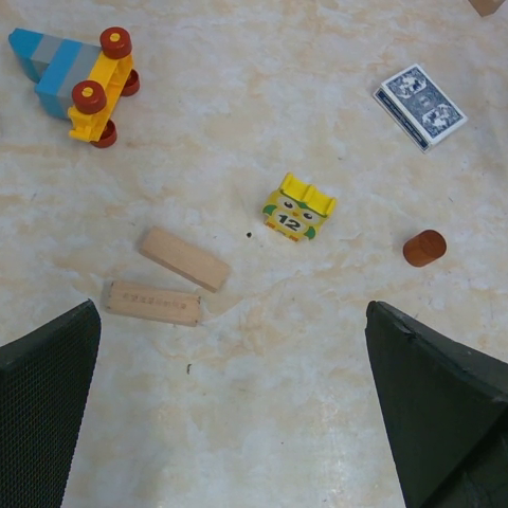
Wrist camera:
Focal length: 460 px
Hey, the gripper's getting a bit close to the brown cylinder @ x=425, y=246 — which way should it scoot sideways to line up?
Options: left | right
right
Determine whether the gripper lies to the right or left of the blue card deck in image coordinates.
Options: left | right
left
To bring the blue card deck over to the brown cylinder, does the robot need to move it down or up in the image?
Options: up | down
down
